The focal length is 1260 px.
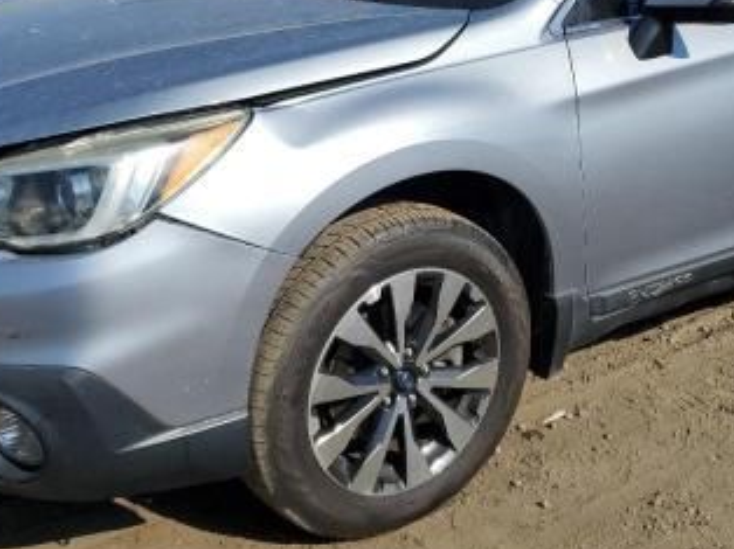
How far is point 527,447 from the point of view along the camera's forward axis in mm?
3608

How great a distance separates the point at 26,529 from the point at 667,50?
206cm

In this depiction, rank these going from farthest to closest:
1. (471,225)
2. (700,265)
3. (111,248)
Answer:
(700,265)
(471,225)
(111,248)

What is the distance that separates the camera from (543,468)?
138 inches

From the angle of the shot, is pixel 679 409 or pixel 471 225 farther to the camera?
pixel 679 409

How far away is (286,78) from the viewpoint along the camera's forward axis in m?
2.79

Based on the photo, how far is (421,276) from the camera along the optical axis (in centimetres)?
301

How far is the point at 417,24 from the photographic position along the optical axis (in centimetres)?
309

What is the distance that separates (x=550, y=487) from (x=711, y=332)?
1262 millimetres

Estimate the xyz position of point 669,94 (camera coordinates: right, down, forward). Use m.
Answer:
(0.83, -0.49, 3.39)

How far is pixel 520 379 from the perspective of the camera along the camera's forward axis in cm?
328

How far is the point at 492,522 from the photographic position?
3244mm

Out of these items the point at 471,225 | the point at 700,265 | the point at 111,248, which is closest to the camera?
the point at 111,248

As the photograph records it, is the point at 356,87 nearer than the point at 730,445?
Yes

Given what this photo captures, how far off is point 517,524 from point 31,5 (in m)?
1.97

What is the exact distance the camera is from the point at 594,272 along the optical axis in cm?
339

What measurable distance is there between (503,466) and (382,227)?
36.9 inches

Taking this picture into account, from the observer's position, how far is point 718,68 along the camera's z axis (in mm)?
3495

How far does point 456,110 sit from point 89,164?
883mm

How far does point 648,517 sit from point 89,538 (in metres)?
1.40

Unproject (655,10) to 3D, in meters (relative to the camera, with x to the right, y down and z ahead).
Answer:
(0.76, -0.70, 3.25)

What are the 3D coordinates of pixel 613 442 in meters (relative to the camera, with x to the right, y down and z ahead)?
(0.71, 0.48, 3.64)
